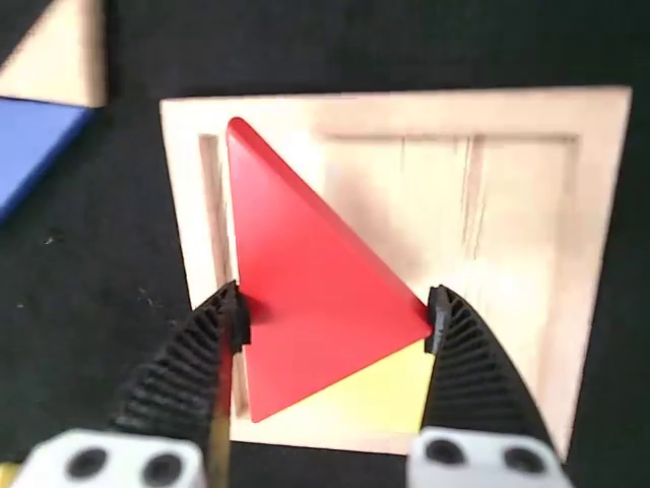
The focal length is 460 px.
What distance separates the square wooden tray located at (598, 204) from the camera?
That's 0.131 m.

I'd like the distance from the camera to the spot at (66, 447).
0.074 m from the camera.

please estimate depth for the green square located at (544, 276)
There isn't a green square in this view.

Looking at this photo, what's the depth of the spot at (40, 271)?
0.175 m, roughly.

